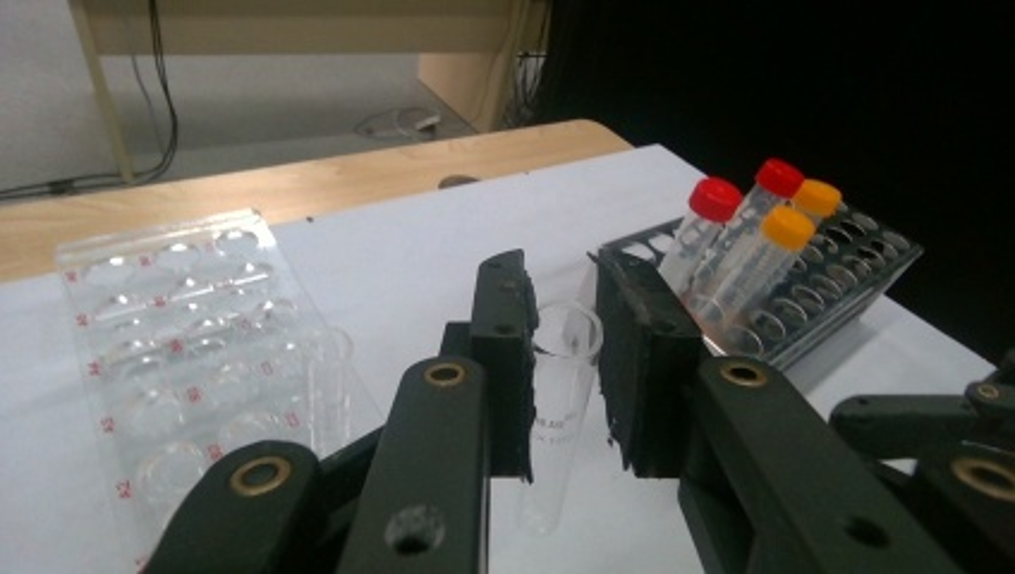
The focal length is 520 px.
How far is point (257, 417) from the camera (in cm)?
17.5
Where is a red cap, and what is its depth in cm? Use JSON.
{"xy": [716, 197], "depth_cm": 22.8}
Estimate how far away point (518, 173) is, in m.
0.512
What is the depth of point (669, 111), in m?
1.199
